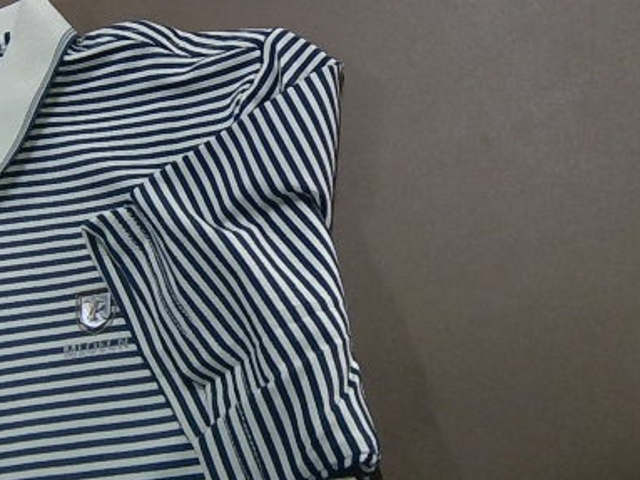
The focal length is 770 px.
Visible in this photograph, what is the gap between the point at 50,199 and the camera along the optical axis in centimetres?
38.7

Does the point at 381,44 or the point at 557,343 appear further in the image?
the point at 381,44

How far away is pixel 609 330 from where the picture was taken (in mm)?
312

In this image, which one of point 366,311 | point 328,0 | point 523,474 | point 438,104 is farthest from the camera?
point 328,0

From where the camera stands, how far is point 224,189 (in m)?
0.351

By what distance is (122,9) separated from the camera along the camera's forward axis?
41.8 cm

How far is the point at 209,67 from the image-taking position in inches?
15.05

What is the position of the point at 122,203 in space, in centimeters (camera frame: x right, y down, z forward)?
(-9.7, -1.8, 37.7)

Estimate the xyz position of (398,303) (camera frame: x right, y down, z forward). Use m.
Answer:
(0.033, 0.027, 0.334)

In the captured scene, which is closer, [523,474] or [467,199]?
[523,474]

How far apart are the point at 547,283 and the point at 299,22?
0.178 metres

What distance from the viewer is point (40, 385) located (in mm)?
355

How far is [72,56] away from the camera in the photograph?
1.301 ft

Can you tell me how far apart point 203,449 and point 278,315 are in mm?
60

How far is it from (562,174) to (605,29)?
0.244ft

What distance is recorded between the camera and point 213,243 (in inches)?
13.12

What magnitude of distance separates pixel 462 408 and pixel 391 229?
0.081m

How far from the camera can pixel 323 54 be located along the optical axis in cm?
37.1

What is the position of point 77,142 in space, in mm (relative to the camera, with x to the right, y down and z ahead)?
(-124, -50, 389)

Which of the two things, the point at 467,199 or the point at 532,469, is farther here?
the point at 467,199

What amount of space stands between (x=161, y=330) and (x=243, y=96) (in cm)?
11.6

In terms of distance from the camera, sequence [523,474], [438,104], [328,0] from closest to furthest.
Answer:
1. [523,474]
2. [438,104]
3. [328,0]

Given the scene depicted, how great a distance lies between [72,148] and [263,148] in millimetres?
108
